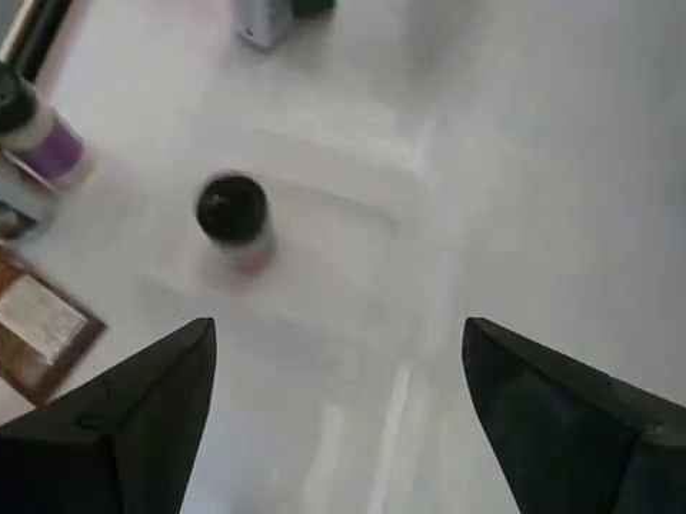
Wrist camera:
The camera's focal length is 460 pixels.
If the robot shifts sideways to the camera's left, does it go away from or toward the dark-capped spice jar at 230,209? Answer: toward
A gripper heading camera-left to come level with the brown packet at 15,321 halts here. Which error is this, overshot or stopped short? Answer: stopped short
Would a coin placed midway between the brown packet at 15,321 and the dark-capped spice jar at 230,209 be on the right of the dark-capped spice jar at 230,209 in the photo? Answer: no
